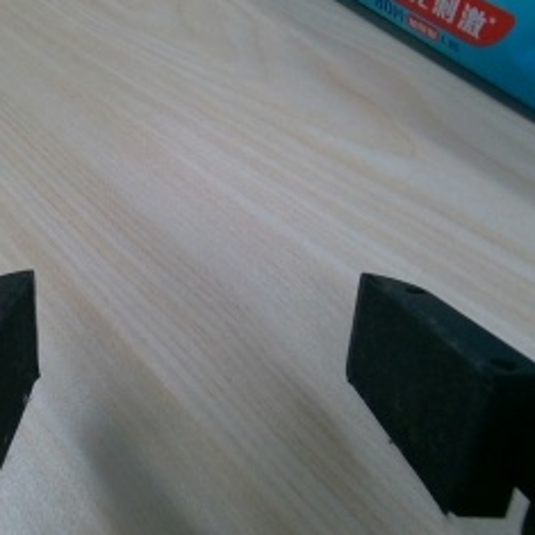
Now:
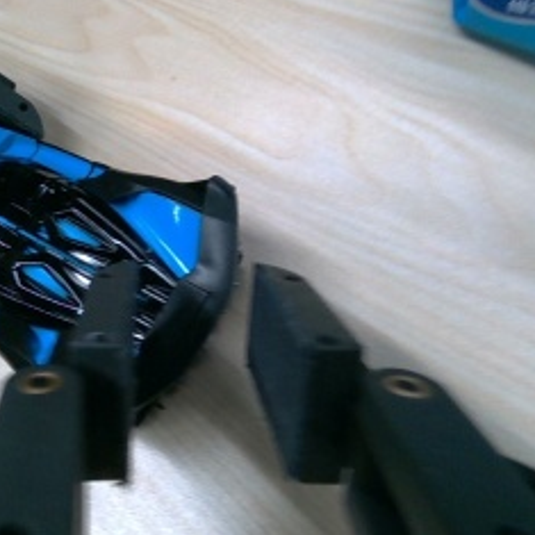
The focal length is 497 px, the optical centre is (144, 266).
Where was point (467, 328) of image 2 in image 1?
[217, 106]
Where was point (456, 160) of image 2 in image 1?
[242, 21]
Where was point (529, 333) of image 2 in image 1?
[252, 110]
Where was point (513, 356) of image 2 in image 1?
[239, 120]
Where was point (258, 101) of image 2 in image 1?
out of view
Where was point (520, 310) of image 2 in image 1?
[251, 99]
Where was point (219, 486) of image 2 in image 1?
[27, 182]
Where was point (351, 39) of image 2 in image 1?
out of view
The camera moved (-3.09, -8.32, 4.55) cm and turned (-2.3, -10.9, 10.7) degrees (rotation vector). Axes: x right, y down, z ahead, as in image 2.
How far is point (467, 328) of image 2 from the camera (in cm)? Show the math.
Match in image 1: (217, 106)
Lens distortion: small
Corrected for the turn = (217, 106) rotated by (2.3, 10.9, -10.7) degrees = (283, 56)
Shift in y = 56 - 328 = -272 px
Pixels from centre = 56 - 266 = -210 px
Depth = (focal length * move down - pixels from centre * move ahead) / shift = (497 * (-8.32) - (-210) * 4.55) / (-272) = (-4135.04 - (-955.5)) / (-272) = -3179.54 / (-272) = 11.7 cm
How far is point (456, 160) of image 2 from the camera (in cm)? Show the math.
Match in image 1: (242, 21)
Lens distortion: small
Corrected for the turn = (242, 21) rotated by (2.3, 10.9, -10.7) degrees = (294, -41)
Shift in y = -41 - 160 = -201 px
Pixels from centre = -41 - 266 = -307 px
Depth = (focal length * move down - pixels from centre * move ahead) / shift = (497 * (-8.32) - (-307) * 4.55) / (-201) = (-4135.04 - (-1396.85)) / (-201) = -2738.19 / (-201) = 13.6 cm
